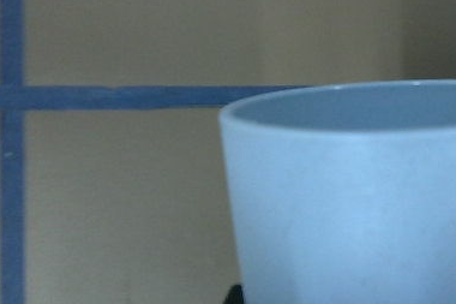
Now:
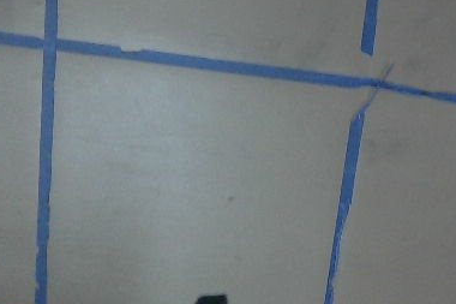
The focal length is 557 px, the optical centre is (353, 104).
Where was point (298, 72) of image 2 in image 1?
out of view
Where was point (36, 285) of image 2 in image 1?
out of view
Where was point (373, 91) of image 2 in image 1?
out of view
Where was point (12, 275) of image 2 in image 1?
out of view
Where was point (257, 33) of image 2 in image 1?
out of view
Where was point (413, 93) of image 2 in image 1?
out of view
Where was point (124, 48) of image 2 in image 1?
out of view
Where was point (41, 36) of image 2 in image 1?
out of view
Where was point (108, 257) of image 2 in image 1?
out of view
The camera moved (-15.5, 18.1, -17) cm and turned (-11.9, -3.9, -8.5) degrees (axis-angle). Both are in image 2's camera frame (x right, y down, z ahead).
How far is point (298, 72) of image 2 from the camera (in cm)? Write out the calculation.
In image 1: out of view, so can't triangulate
Estimated depth ≈ 43.3 cm
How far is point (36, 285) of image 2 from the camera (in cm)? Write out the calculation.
In image 1: out of view, so can't triangulate
Estimated depth ≈ 46.1 cm
